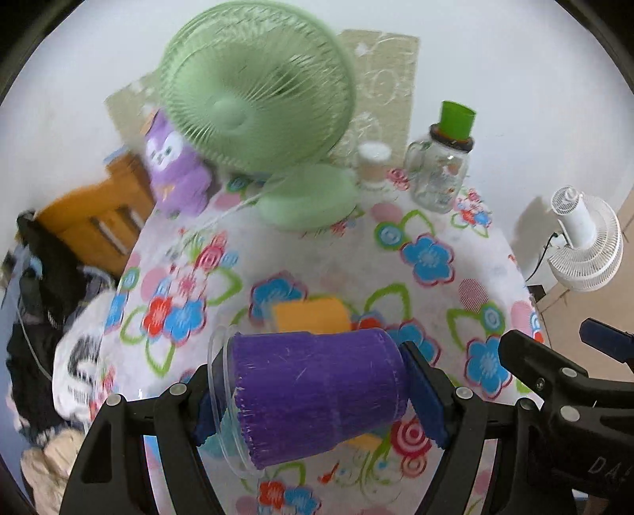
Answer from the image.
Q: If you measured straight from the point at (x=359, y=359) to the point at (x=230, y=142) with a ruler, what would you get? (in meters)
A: 0.234 metres
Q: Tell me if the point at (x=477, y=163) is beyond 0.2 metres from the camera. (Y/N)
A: Y
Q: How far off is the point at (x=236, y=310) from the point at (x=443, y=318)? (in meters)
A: 0.269 metres
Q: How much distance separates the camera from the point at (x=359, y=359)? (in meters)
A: 0.090 metres
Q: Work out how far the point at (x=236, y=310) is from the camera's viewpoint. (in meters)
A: 0.306 metres
